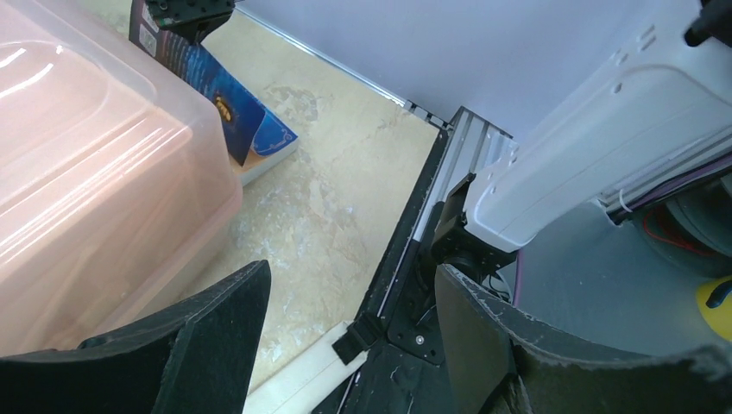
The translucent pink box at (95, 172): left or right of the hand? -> left
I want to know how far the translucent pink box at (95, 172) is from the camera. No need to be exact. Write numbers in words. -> eighteen centimetres
